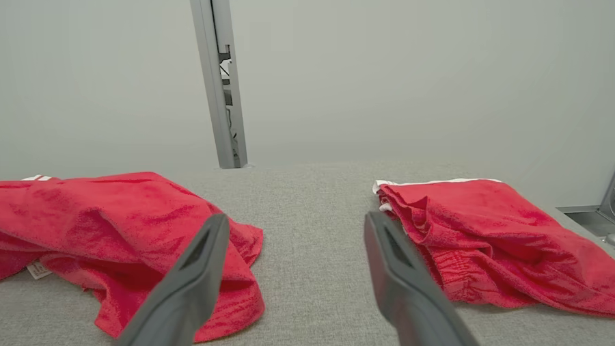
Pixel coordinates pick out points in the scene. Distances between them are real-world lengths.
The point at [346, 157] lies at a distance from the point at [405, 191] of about 486 millimeters.
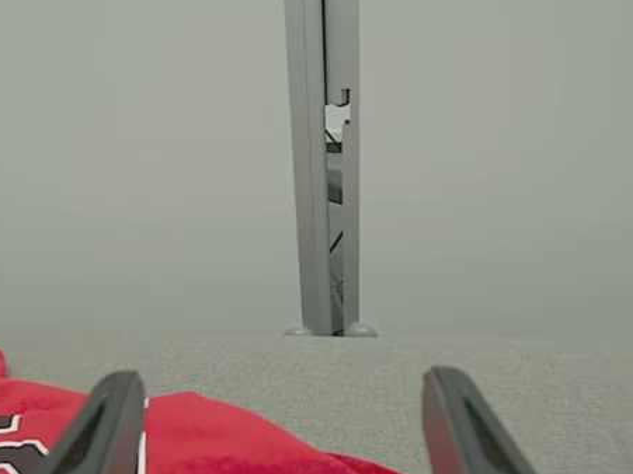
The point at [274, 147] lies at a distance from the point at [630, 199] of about 359 millimeters.
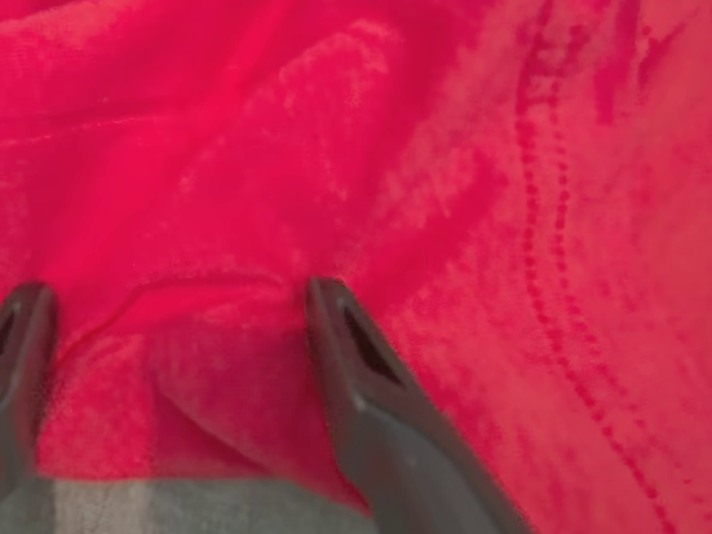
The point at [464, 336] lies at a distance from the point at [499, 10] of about 57 millimeters.
